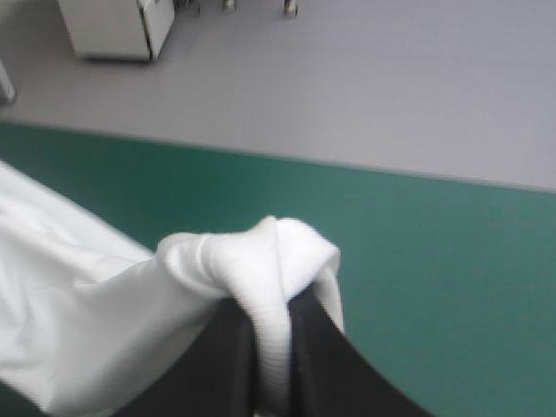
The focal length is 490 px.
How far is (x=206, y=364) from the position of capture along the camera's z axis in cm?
8.1

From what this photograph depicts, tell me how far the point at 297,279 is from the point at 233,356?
2.8cm

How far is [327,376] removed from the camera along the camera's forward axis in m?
0.079

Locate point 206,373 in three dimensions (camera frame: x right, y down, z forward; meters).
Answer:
(-0.011, 0.026, 0.078)

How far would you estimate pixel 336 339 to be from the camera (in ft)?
0.298

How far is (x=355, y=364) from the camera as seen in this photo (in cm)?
8.3

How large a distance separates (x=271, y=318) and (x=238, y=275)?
0.036 ft

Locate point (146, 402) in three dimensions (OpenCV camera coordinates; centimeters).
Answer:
(-1.8, 2.7, 7.0)

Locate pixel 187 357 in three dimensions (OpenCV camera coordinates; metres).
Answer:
(-0.015, 0.025, 0.084)

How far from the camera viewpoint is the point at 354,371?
0.080 meters

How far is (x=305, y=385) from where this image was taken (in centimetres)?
7.7

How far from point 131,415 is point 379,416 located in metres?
0.033

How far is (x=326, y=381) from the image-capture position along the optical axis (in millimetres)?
77

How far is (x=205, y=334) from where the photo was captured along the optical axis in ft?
0.299

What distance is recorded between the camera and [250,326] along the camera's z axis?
0.312 feet
